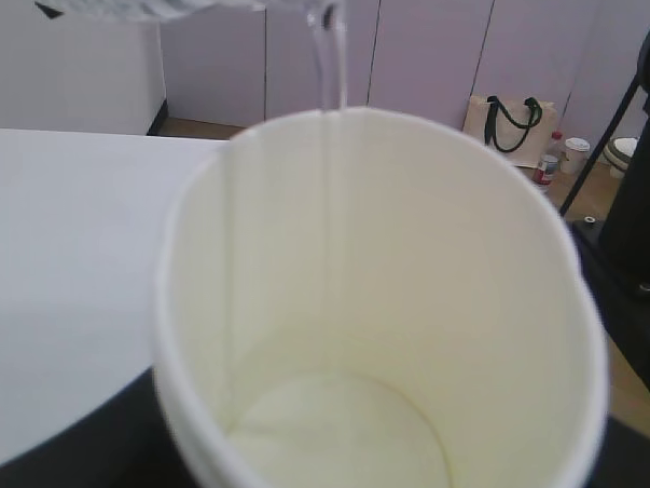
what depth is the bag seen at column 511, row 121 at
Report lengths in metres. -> 2.12 m.
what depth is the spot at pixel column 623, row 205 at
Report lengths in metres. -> 0.30 m.
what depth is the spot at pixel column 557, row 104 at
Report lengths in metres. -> 2.12 m.
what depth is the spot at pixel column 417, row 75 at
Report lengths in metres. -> 2.01 m.
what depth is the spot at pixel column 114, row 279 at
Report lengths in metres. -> 0.33 m.
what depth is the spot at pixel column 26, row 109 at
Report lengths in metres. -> 1.01 m.
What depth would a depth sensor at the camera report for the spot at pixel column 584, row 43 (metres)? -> 1.99 m.
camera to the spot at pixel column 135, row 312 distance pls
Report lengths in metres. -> 0.31 m.
